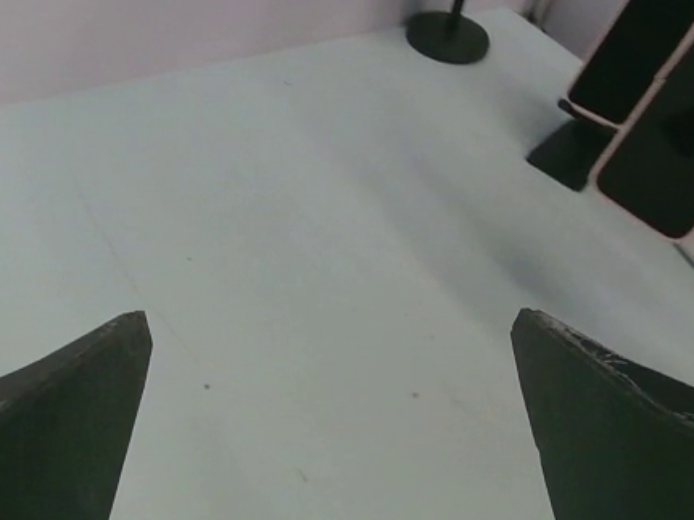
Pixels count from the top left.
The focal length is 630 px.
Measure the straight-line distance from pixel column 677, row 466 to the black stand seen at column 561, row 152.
~0.654 m
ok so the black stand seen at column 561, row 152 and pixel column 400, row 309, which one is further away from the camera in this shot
The black stand seen at column 561, row 152
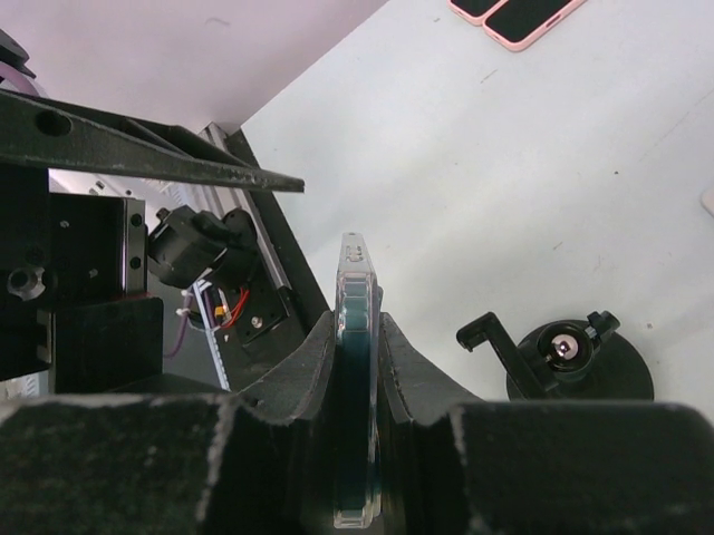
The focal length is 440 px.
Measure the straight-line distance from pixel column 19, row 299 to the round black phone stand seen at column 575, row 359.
~0.252 m
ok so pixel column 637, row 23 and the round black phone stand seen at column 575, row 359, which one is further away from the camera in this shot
Pixel column 637, row 23
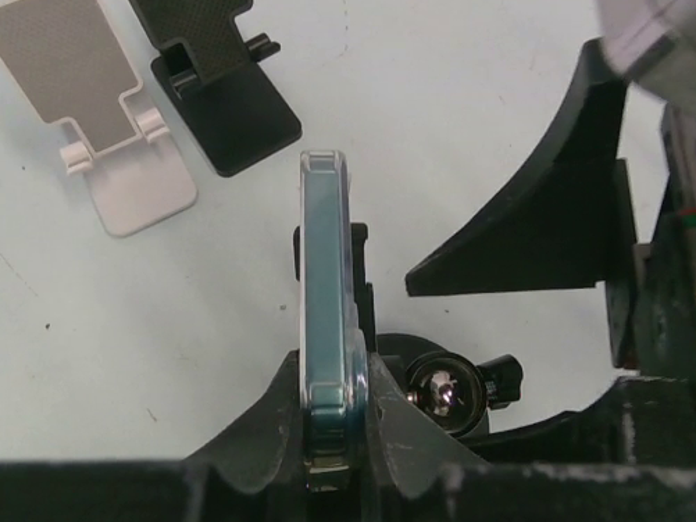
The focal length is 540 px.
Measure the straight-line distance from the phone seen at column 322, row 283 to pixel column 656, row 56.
~0.071 m
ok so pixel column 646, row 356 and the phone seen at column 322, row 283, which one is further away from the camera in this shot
Pixel column 646, row 356
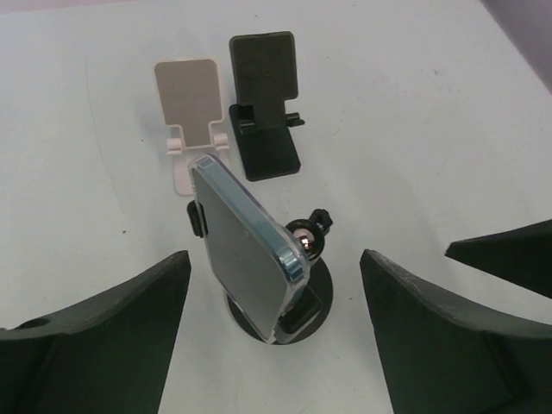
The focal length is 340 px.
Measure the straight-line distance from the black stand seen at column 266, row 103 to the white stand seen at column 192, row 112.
~0.078 m
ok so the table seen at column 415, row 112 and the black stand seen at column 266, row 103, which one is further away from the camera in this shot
The table
